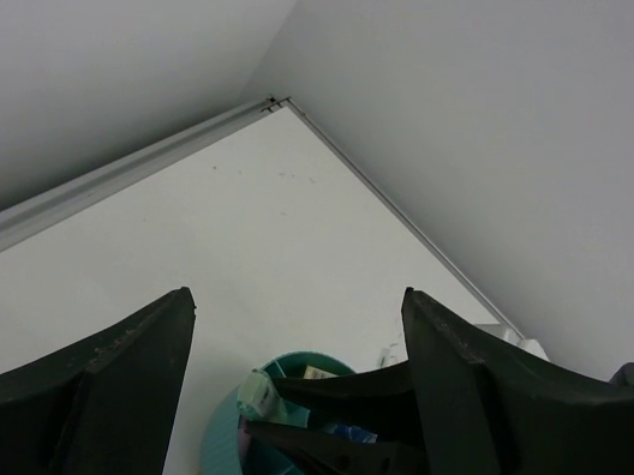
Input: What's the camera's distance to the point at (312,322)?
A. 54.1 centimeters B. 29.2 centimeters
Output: A
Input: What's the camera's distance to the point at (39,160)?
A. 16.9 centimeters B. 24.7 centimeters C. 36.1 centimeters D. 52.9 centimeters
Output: D
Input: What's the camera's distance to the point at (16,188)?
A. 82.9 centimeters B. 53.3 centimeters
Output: B
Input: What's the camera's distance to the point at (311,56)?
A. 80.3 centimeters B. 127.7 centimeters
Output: A
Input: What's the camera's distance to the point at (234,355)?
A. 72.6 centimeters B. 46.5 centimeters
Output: B
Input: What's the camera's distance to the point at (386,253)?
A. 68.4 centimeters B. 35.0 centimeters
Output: A
